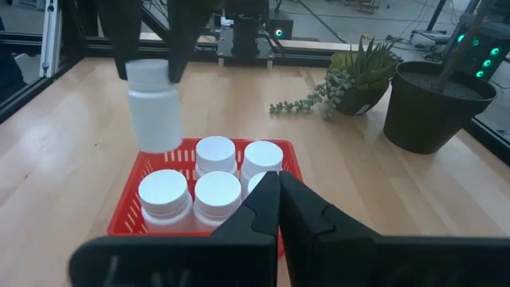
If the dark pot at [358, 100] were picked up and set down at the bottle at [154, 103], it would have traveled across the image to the left.
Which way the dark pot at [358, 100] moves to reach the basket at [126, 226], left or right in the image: left.
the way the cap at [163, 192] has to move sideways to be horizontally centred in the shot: right.
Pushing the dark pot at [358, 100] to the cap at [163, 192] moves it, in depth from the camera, closer
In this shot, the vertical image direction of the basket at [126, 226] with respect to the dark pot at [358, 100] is down.
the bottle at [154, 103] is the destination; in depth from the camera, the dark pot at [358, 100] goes closer
